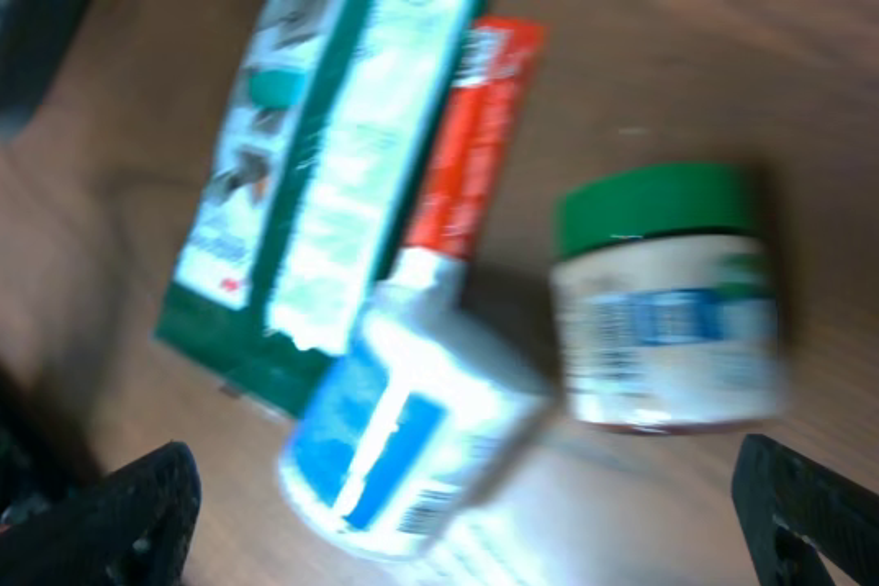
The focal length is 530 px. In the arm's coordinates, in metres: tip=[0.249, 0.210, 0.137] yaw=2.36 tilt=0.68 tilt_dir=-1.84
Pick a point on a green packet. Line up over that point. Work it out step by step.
Green packet: at (342, 81)
Going straight down, the gripper lands at: (582, 421)
Offset right in the image ≈ -0.115 m
Offset up in the image ≈ 0.172 m
Image right, in the arm's axes = (cos(yaw), sin(yaw)) = (cos(2.36), sin(2.36)) = (-0.710, 0.704)
Image up, in the arm's axes = (-sin(yaw), cos(yaw)) = (-0.704, -0.710)
Move = offset right × image right + offset up × image up = -0.115 × (-0.710, 0.704) + 0.172 × (-0.704, -0.710) = (-0.039, -0.203) m
Goal = tip + move = (0.249, 0.210) + (-0.039, -0.203) = (0.210, 0.007) m
Length of the move = √((-0.039)² + (-0.203)²) = 0.207 m
Lined up before the move (within 0.02 m)? 0.207 ≥ 0.02, so no
